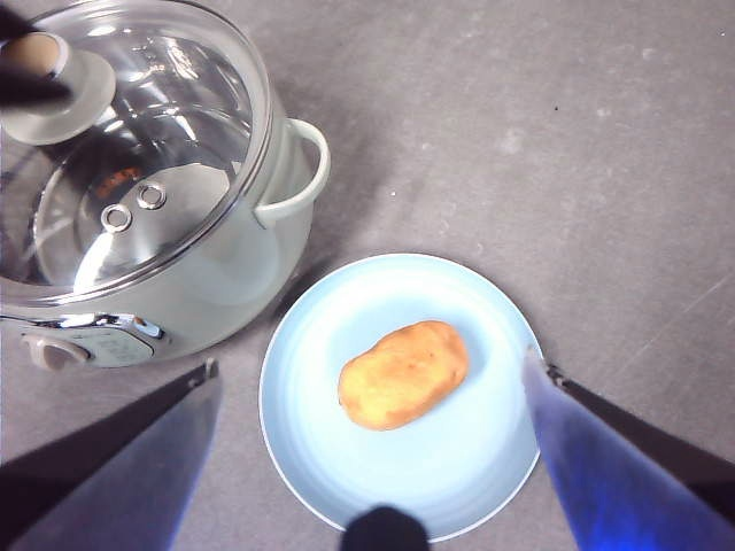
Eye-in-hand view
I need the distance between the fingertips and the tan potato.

About 20.1 centimeters from the tan potato.

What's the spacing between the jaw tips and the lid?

That's about 39.6 centimeters.

